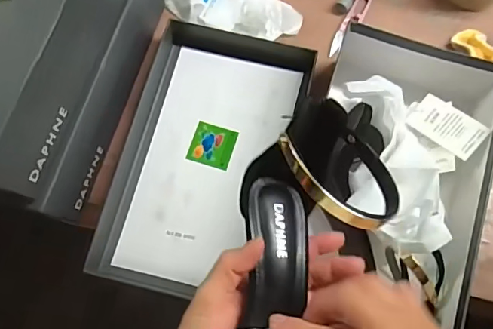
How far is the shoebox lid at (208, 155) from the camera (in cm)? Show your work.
Endpoints: (244, 35), (156, 291)
Physical size ≈ 30.9 cm
Apparent size = √((244 − 156)² + (291 − 35)²) = 271 px
Focal length ≈ 470 px
Distance from the camera = focal length × physical size ÷ apparent size = 470 × 30.9 ÷ 271 = 53.6 cm
